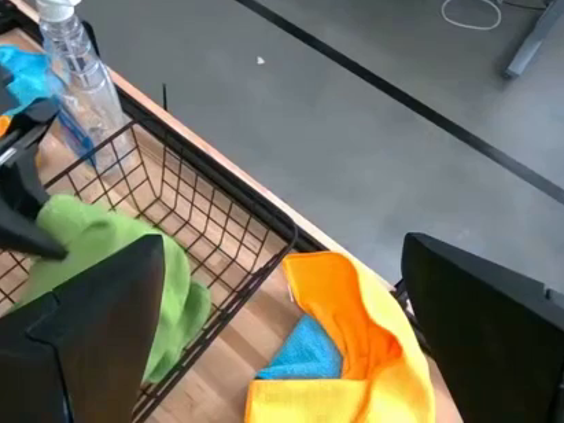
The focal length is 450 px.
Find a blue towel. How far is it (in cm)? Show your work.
Position in the image: (308, 359)
Edge pixels: (283, 346), (324, 378)
Span in pixels = sqrt((324 - 283)**2 + (378 - 346)**2) = 52 px
Real span ~ 5.3 cm
Depth = focal length * real span / span in pixels = 450 * 5.3 / 52 = 45.9 cm
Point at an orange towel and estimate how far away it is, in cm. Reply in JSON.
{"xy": [383, 390], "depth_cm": 43.1}
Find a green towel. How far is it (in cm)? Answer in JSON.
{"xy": [94, 231], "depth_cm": 32.4}
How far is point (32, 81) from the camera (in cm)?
63.5
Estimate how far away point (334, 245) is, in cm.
56.2
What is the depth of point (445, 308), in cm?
8.7
